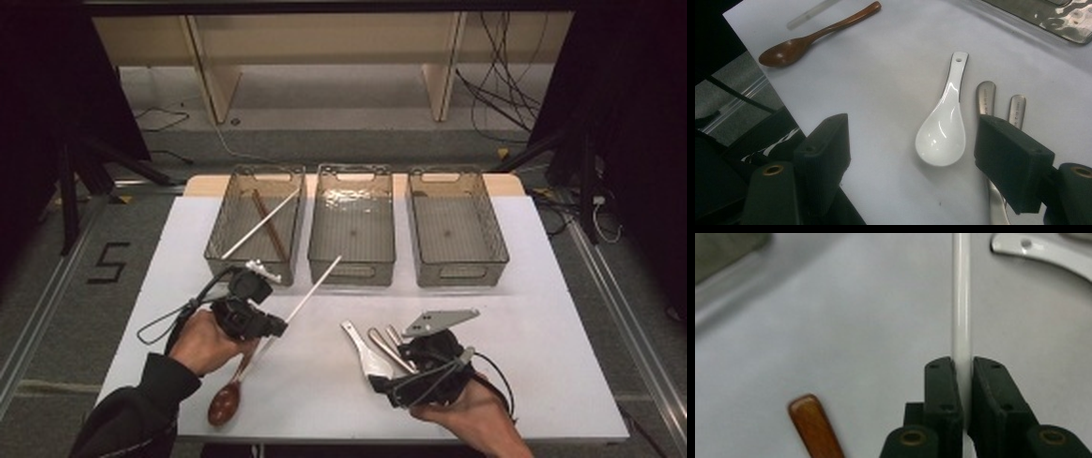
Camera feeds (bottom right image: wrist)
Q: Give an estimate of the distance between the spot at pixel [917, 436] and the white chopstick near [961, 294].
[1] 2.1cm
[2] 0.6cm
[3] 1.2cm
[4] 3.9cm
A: 4
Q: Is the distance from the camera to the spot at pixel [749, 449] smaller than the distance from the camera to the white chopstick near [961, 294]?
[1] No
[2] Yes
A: 1
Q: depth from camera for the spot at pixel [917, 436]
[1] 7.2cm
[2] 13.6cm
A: 1
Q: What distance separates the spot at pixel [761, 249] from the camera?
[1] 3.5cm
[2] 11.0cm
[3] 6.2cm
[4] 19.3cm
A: 4
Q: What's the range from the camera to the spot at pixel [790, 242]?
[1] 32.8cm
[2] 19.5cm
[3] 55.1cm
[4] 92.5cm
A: 2
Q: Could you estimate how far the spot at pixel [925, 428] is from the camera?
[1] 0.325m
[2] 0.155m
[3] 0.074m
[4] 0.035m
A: 3
